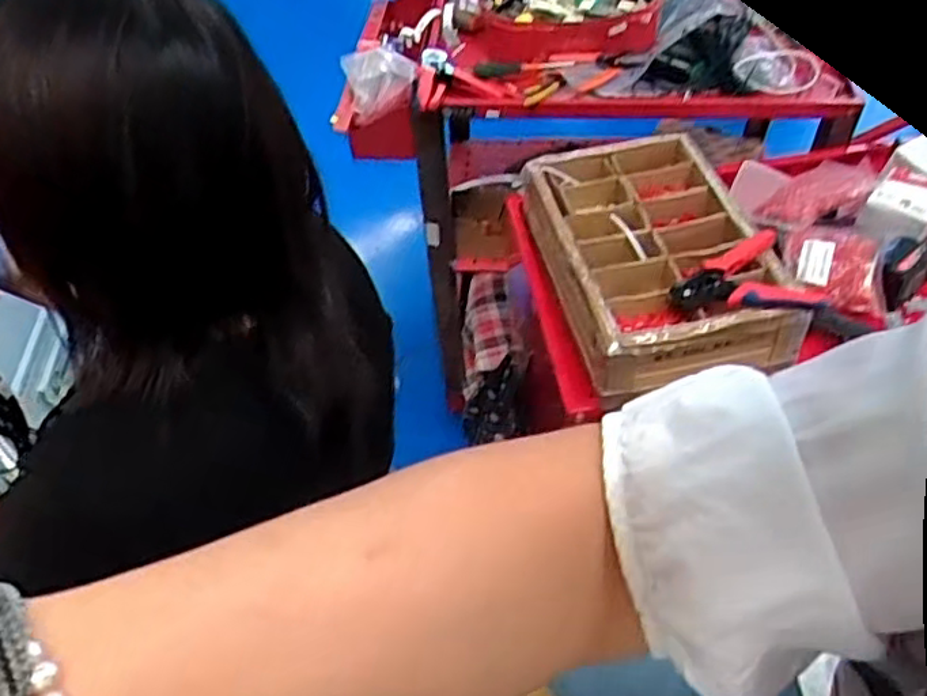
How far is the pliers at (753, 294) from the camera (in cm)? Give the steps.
Opposite edges: (669, 300), (826, 294)
Actual size parallel to the image plane: about 19.8 cm
Size in pixels = sqrt((826 - 669)^2 + (300 - 294)^2) = 157 px
Focal length: about 810 px
Distance from the camera = focal length * actual size / size in pixels = 810 * 19.8 / 157 = 102.2 cm
